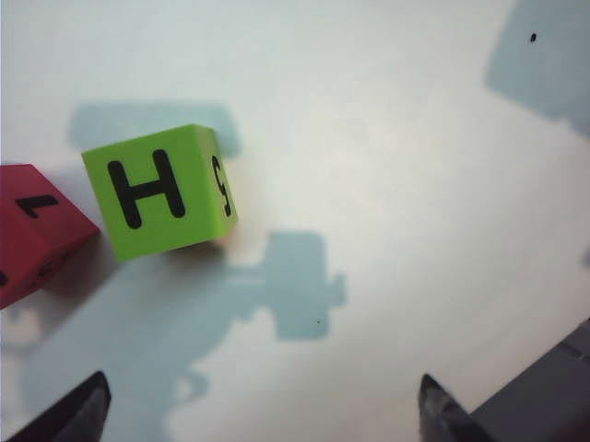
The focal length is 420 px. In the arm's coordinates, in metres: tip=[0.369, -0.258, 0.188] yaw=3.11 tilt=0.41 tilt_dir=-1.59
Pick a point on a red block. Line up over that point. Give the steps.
Red block: pixel (43, 227)
Where the gripper would land: (288, 262)
Offset right in the image ~ -0.112 m
Offset up in the image ~ 0.022 m
Image right, in the arm's axes = (cos(yaw), sin(yaw)) = (cos(3.11), sin(3.11)) = (-1.000, 0.032)
Image up, in the arm's axes = (-sin(yaw), cos(yaw)) = (-0.032, -1.000)
Move = offset right * image right + offset up * image up = -0.112 * (-1.000, 0.032) + 0.022 * (-0.032, -1.000) = (0.111, -0.026) m
Target = tip + move = (0.369, -0.258) + (0.111, -0.026) = (0.480, -0.284) m
Length of the move = sqrt(0.111**2 + (-0.026)**2) = 0.114 m
Already lined up (within 0.02 m)? 0.114 >= 0.02, so no
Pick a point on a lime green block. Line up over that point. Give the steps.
Lime green block: pixel (160, 186)
Where the gripper would land: (288, 262)
Offset right in the image ~ -0.055 m
Offset up in the image ~ 0.043 m
Image right, in the arm's axes = (cos(yaw), sin(yaw)) = (cos(3.11), sin(3.11)) = (-1.000, 0.032)
Image up, in the arm's axes = (-sin(yaw), cos(yaw)) = (-0.032, -1.000)
Move = offset right * image right + offset up * image up = -0.055 * (-1.000, 0.032) + 0.043 * (-0.032, -1.000) = (0.054, -0.045) m
Target = tip + move = (0.369, -0.258) + (0.054, -0.045) = (0.423, -0.303) m
Length of the move = sqrt(0.054**2 + (-0.045)**2) = 0.070 m
Already lined up (within 0.02 m)? 0.070 >= 0.02, so no
